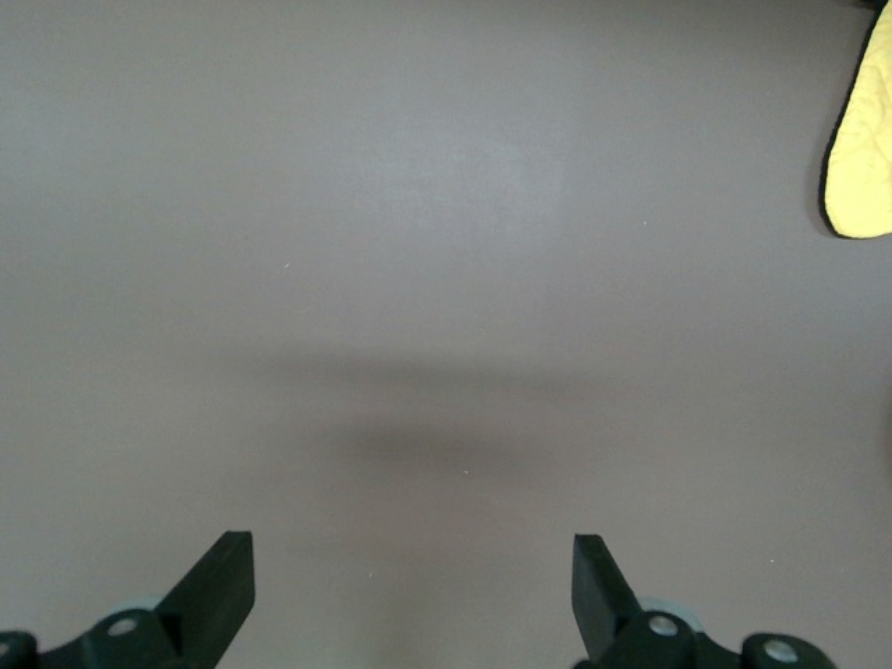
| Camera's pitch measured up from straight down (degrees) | 8 |
